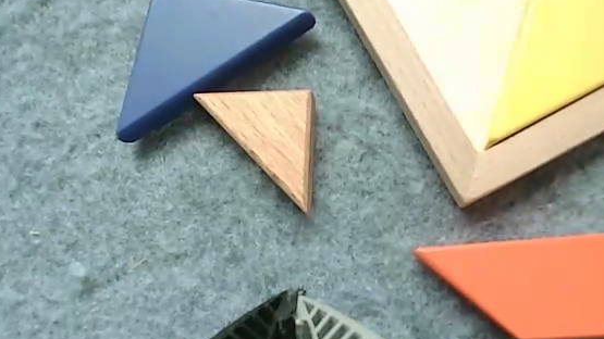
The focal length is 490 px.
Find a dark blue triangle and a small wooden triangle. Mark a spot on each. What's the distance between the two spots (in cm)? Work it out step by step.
Dark blue triangle: pixel (198, 46), depth: about 13.8 cm
Small wooden triangle: pixel (271, 137), depth: about 13.3 cm
Offset in the image plane: about 3.4 cm
Depth offset = 13.8 - 13.3 = 0.5 cm
Total distance = sqrt(offset in the image plane^2 + depth offset^2) = sqrt(3.4^2 + 0.5^2) = 3.4 cm
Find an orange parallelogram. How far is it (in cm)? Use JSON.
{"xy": [552, 285], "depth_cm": 12.0}
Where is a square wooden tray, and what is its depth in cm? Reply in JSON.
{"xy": [423, 104], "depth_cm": 13.0}
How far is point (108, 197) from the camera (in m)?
0.149
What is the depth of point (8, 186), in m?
0.154
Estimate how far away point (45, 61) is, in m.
0.156
